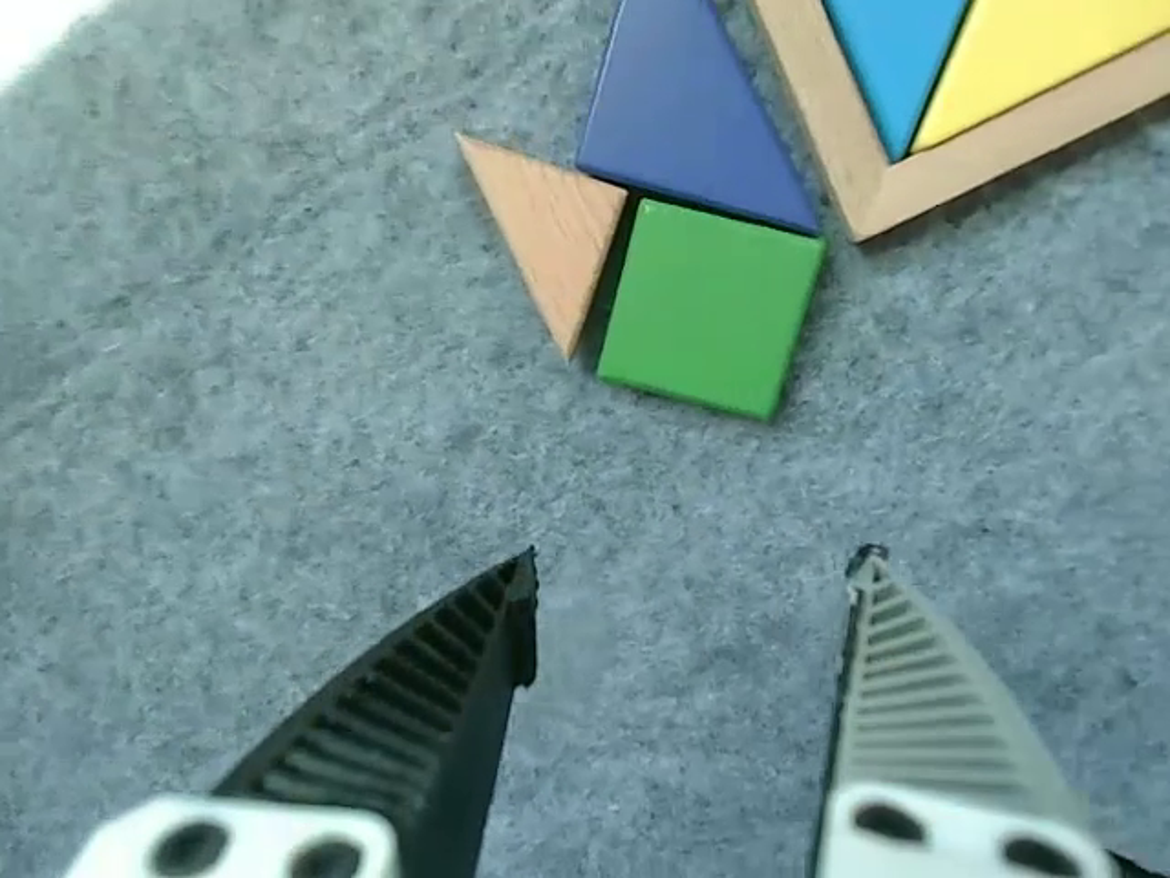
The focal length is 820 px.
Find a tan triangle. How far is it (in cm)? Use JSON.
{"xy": [551, 222], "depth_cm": 15.6}
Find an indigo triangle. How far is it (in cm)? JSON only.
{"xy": [686, 112], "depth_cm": 14.9}
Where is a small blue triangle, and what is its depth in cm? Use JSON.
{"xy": [894, 55], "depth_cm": 14.2}
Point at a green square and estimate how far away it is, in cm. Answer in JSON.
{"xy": [710, 308], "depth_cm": 15.6}
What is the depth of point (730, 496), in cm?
17.4
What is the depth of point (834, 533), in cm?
17.3
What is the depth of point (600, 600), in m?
0.183
